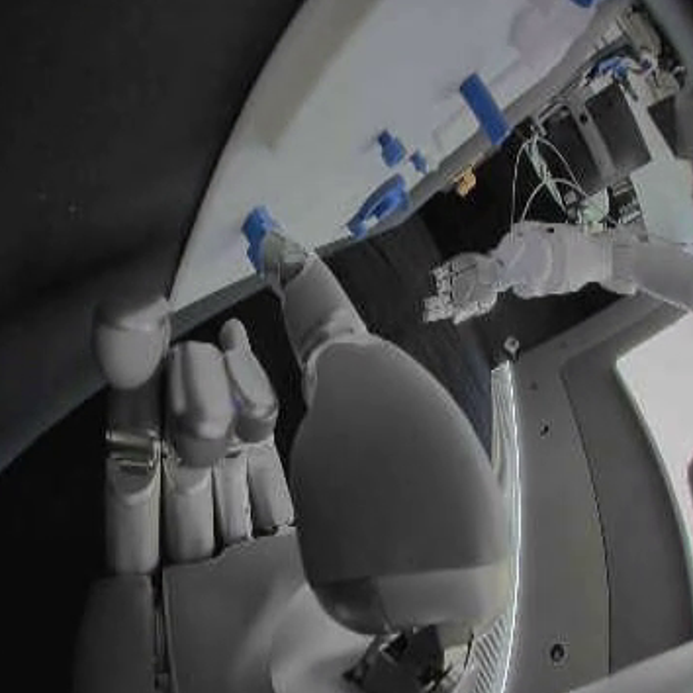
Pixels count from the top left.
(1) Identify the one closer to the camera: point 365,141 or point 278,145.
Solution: point 278,145
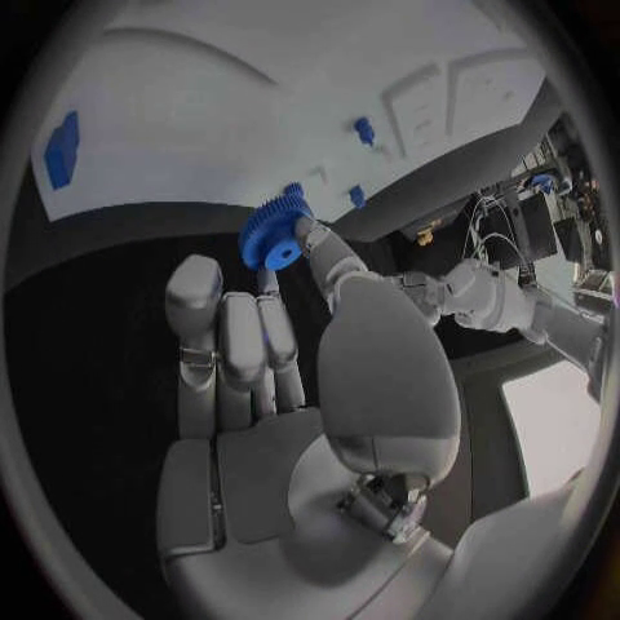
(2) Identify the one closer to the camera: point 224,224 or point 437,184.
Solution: point 224,224
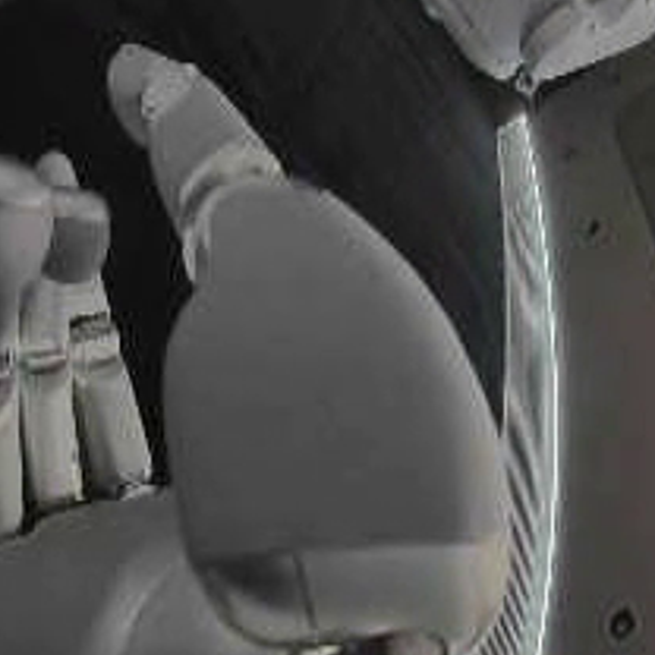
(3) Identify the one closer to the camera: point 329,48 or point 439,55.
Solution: point 329,48
